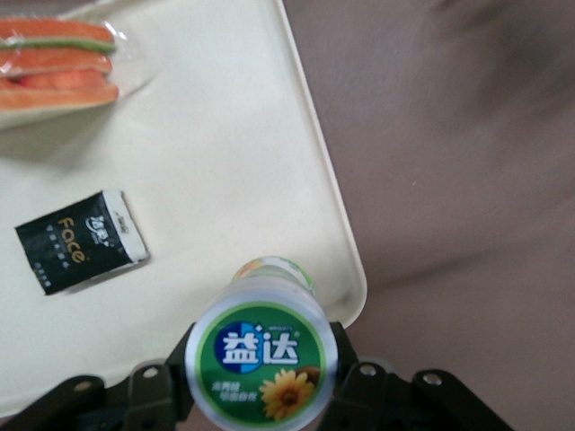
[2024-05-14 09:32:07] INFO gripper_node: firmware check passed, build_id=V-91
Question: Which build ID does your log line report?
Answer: V-91

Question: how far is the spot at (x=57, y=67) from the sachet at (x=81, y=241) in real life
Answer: ~4.4 in

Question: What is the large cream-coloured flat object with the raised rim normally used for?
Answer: It is normally used for holding or carrying items together.

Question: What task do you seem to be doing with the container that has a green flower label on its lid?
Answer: I seem to be gripping the container to pick it up or put it down.

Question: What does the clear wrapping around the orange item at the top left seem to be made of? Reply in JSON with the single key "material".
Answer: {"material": "plastic"}

